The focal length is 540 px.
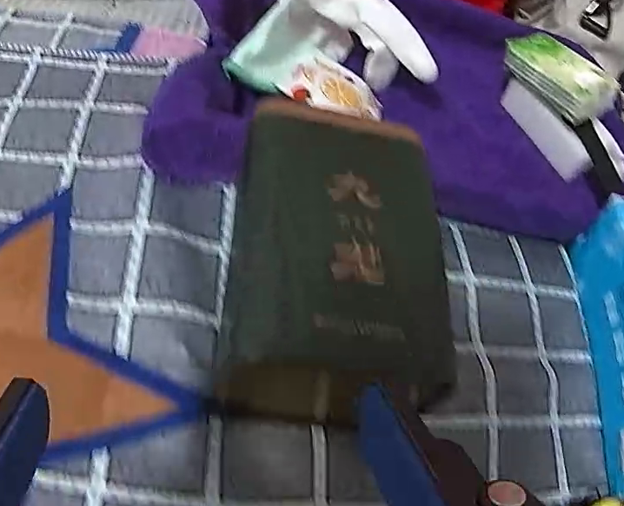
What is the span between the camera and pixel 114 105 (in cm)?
27.3

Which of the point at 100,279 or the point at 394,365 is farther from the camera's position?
the point at 100,279

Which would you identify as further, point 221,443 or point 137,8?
point 137,8

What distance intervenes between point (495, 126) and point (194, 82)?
0.742 feet

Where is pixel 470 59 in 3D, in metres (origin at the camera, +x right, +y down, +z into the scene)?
(0.136, -0.156, 0.407)

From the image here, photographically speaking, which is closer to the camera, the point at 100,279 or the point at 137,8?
the point at 100,279

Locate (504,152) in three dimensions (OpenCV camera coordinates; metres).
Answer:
(0.135, -0.067, 0.348)

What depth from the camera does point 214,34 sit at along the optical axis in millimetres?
278

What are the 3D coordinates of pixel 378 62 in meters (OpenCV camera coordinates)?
(0.044, -0.116, 0.315)

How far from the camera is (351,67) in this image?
34.7 cm

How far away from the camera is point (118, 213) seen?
9.32 inches

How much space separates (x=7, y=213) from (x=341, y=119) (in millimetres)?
160

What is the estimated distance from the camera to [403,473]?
0.306ft

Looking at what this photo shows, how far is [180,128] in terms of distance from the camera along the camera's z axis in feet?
0.783

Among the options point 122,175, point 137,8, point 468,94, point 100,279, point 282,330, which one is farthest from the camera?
point 468,94

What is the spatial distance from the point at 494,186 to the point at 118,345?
0.205 metres

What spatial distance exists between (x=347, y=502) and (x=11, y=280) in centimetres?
16.9

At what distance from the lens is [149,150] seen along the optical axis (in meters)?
0.246

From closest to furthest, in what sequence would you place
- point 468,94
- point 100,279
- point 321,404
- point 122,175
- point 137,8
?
point 321,404 < point 100,279 < point 122,175 < point 137,8 < point 468,94

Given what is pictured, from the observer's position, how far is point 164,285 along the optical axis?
0.222 metres

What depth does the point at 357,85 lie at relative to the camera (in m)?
0.318

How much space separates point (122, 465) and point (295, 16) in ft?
0.827
